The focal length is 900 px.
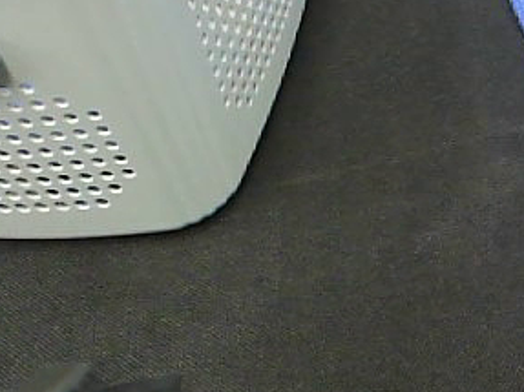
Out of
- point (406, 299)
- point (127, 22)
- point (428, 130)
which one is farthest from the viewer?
point (428, 130)

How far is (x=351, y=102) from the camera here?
1.624ft

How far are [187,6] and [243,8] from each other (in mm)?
61

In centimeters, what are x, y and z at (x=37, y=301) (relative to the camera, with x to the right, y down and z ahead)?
(-10.8, 5.1, 45.7)

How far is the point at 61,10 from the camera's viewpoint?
350mm

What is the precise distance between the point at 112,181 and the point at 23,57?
0.258ft

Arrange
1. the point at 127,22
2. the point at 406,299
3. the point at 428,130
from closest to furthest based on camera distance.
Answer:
1. the point at 127,22
2. the point at 406,299
3. the point at 428,130

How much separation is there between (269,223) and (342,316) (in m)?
0.07

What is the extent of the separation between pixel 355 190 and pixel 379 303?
0.07 meters

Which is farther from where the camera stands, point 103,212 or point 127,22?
point 103,212

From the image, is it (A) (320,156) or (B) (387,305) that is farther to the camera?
(A) (320,156)

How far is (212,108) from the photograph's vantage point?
16.70 inches

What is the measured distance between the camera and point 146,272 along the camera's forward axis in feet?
1.49

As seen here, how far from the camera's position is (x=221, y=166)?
44.5cm

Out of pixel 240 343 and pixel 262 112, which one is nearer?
pixel 240 343

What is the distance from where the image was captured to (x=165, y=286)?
0.45 metres

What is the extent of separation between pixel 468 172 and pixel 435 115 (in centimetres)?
4.4

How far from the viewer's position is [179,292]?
1.446ft

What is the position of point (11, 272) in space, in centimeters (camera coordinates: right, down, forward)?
(-12.4, 3.8, 47.3)

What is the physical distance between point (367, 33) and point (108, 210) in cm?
18.9

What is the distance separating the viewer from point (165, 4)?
37.4 cm

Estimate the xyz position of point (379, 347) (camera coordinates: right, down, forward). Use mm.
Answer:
(52, 67, 397)

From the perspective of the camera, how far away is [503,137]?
45.5 centimetres
